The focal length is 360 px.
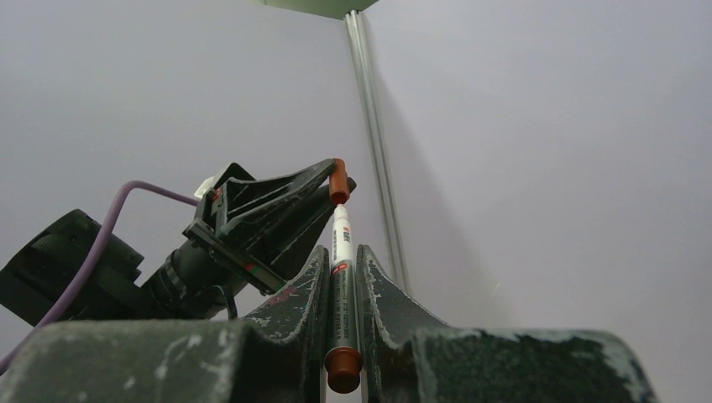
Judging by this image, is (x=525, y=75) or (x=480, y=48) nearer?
(x=525, y=75)

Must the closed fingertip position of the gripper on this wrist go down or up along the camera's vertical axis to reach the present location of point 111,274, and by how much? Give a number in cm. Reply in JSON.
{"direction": "down", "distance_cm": 2.9}

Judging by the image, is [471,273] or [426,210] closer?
[471,273]

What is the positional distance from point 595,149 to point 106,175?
81.0cm

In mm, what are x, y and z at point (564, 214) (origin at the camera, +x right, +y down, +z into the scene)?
(379, 19, 656)

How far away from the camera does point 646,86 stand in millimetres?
545

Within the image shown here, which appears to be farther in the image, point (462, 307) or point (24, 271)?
point (462, 307)

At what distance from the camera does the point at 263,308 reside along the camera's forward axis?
3.32 inches

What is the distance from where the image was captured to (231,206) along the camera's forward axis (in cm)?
27.3

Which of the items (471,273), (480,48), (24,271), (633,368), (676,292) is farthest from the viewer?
(471,273)

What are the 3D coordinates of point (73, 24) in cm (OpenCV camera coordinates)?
(-46.3, -29.3, 58.7)

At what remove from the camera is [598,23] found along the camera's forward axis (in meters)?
0.58

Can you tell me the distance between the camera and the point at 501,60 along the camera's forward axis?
2.302 feet

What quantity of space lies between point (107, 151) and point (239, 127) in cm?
23.9

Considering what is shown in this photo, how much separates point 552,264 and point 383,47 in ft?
2.09

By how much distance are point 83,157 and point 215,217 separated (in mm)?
452

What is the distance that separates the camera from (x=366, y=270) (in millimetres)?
115

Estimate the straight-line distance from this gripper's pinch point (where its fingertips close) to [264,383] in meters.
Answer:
0.10

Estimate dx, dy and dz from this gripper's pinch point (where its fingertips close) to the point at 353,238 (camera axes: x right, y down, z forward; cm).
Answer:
(-0.2, 6.4, 73.8)

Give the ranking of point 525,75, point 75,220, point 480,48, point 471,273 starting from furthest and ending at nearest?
point 471,273 → point 480,48 → point 525,75 → point 75,220

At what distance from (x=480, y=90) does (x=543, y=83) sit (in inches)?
4.86

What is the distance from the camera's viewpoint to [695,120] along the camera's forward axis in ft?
1.68

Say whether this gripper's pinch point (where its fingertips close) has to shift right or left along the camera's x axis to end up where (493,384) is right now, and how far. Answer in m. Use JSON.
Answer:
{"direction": "right", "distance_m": 0.016}

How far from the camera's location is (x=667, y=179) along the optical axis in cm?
54.1

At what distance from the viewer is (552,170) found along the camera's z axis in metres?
0.66

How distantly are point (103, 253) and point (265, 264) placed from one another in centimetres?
11.4

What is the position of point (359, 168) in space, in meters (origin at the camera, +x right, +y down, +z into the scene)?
(0.009, -0.091, 0.930)
